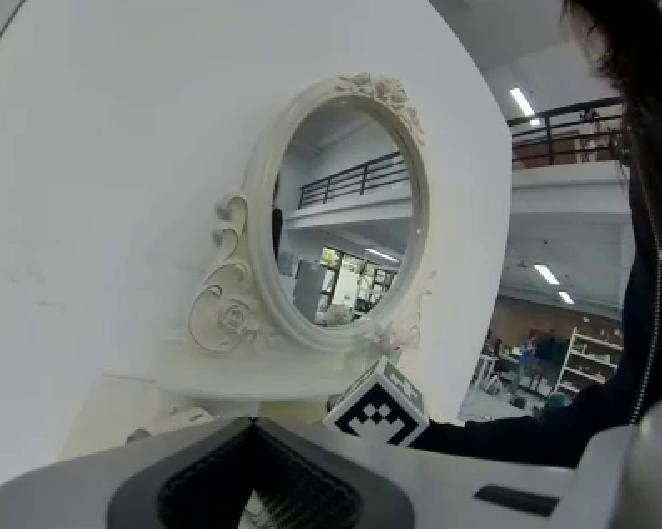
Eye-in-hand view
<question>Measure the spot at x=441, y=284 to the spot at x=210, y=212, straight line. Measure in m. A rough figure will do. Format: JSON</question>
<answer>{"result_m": 0.71}</answer>
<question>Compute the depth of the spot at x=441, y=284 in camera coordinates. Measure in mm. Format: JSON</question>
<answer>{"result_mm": 816}</answer>
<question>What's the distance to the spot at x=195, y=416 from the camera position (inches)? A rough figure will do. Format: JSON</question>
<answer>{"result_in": 11}</answer>
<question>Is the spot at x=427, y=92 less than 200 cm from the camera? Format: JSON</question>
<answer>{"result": true}</answer>
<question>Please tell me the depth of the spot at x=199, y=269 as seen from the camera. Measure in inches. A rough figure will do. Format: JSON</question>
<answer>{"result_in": 17}</answer>
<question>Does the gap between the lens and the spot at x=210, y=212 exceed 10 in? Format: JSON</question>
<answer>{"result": true}</answer>
